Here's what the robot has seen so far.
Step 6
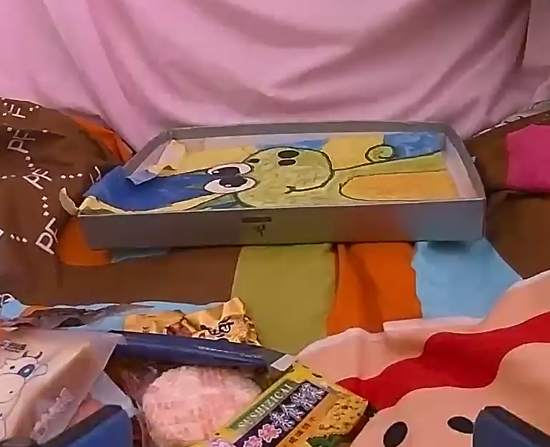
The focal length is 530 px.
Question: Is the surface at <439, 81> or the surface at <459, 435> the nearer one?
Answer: the surface at <459, 435>

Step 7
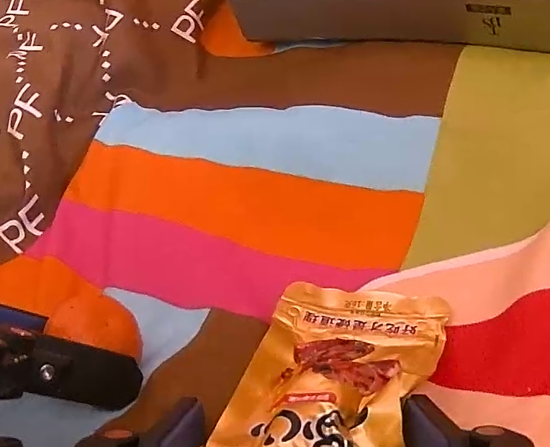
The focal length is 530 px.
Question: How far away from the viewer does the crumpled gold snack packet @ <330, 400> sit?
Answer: ~5.3 inches

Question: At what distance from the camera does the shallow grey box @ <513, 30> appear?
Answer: ~9.8 inches

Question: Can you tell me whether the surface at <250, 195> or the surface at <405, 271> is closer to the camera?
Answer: the surface at <405, 271>

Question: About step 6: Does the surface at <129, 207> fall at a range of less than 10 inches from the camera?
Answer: no

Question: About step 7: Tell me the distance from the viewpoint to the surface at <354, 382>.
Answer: ~5.4 inches

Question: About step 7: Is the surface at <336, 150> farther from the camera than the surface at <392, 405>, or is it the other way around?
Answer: the surface at <336, 150>

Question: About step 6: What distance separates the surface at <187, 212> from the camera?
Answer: ~17.3 inches

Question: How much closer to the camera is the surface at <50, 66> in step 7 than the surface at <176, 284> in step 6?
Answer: 4.3 inches

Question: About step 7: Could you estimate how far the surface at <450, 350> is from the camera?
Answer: ~6.7 inches

